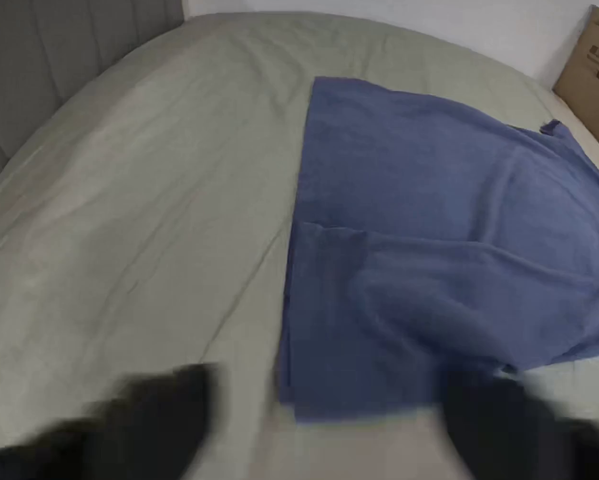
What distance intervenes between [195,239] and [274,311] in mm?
83

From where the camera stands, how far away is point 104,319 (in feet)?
0.52

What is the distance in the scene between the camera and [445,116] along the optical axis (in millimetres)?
330

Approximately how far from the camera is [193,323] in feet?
0.53

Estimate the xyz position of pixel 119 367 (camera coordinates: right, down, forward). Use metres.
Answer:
(-0.120, 0.081, 0.142)

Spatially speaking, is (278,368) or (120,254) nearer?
(278,368)

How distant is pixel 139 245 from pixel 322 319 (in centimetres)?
15.2

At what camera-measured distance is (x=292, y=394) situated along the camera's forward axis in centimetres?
14.0

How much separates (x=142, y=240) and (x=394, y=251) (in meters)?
0.20

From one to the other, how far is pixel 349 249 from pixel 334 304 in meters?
0.04

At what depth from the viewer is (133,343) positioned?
0.15 m

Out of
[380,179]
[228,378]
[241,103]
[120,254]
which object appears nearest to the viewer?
[228,378]

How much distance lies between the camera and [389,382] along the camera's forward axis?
14.4 centimetres

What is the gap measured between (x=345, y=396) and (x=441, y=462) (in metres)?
0.08

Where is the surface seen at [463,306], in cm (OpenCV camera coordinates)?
(11.9, 4.8, 16.9)

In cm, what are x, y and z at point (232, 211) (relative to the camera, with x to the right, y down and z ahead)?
(-5.4, -2.3, 21.4)

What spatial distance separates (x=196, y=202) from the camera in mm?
220

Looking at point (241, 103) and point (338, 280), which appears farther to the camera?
point (241, 103)

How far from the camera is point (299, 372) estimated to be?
0.482 feet

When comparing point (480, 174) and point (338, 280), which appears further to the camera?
point (480, 174)

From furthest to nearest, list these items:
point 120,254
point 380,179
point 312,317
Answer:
point 380,179
point 120,254
point 312,317

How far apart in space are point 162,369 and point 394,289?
0.16 meters

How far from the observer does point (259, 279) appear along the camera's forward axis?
0.598 feet
